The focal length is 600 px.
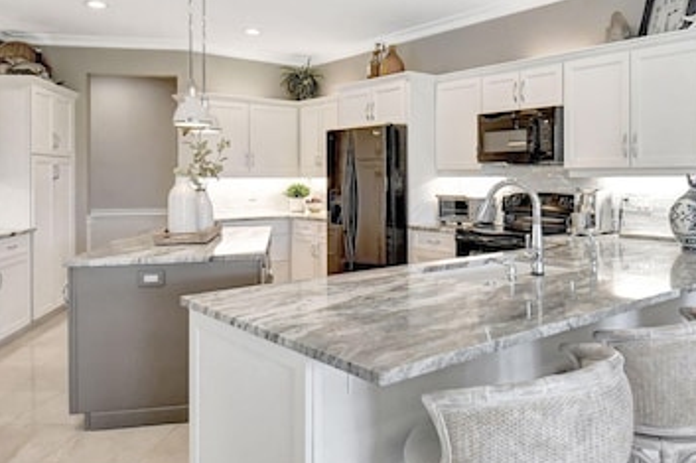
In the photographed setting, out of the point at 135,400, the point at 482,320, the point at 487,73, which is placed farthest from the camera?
the point at 487,73

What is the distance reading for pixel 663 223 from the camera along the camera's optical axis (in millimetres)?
3839

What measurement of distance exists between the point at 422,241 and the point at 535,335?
3.56 m

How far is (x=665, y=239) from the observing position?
365cm

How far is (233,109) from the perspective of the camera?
21.1 ft

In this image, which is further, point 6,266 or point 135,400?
point 6,266

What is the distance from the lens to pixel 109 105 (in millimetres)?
6886

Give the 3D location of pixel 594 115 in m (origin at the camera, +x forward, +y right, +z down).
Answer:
(3.90, 1.69, -0.80)

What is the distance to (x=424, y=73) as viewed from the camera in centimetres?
533

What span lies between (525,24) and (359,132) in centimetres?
172

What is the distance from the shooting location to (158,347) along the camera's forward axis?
341cm

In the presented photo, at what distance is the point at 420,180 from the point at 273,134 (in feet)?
7.08

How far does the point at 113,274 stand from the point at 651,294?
264cm

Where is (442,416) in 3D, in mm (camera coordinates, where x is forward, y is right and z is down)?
(1286, 205, 387)

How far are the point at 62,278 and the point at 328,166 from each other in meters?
2.70

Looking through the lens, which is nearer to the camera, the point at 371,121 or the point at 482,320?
the point at 482,320

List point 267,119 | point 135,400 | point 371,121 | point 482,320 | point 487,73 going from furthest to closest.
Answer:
1. point 267,119
2. point 371,121
3. point 487,73
4. point 135,400
5. point 482,320

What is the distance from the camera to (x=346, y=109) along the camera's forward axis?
229 inches

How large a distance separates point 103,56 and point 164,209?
1.75 meters

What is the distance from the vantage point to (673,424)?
5.50ft

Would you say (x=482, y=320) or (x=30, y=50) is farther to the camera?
(x=30, y=50)

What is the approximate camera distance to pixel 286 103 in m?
6.76

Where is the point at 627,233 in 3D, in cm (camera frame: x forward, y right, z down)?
(402, 196, 1)
